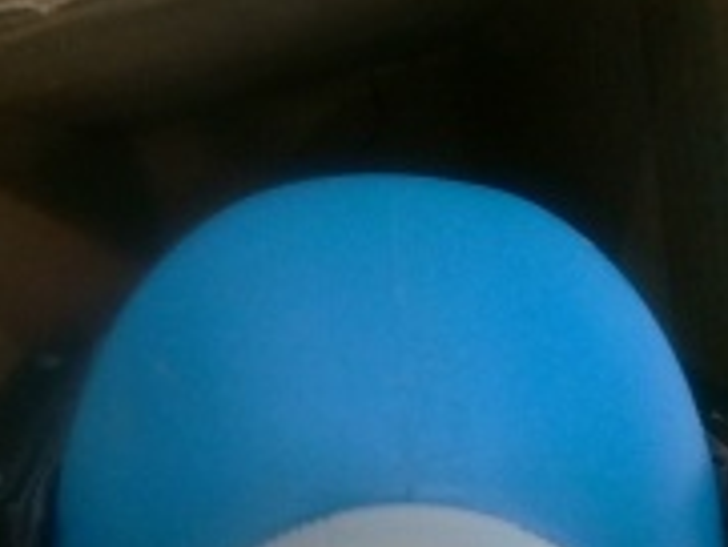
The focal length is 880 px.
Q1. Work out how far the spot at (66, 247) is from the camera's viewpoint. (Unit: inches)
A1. 6.3 in

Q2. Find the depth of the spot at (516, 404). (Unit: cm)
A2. 7.3 cm

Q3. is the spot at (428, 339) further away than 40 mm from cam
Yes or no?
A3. yes

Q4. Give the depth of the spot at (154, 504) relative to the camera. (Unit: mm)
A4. 70 mm

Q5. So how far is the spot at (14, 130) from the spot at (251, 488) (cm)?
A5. 9.9 cm

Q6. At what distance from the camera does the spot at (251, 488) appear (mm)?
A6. 68 mm

